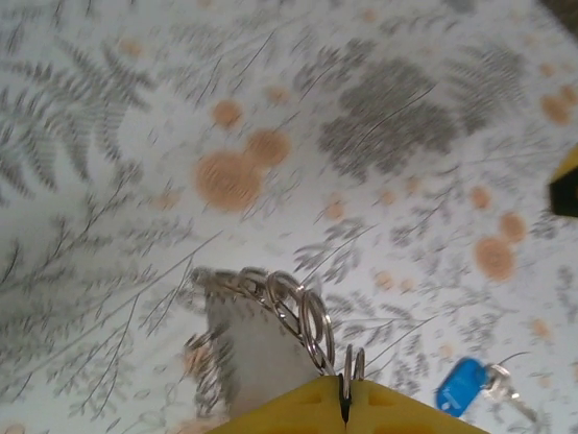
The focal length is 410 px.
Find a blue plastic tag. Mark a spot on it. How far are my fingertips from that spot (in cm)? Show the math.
Where the fingertips would meet: pixel (345, 399), depth ≈ 9.4 cm
Blue plastic tag: pixel (466, 380), depth ≈ 28.6 cm
Ahead = object depth - fingertip depth = 28.6 - 9.4 = 19.2 cm
Right of the fingertips ≈ 9.0 cm
Down from the fingertips ≈ 5.7 cm
Straight-line distance = √(ahead² + right² + down²) = √(19.2² + 9.0² + 5.7²) = 22.0 cm
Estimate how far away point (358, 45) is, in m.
0.37
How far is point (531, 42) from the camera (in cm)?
47.1
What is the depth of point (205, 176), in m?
0.28
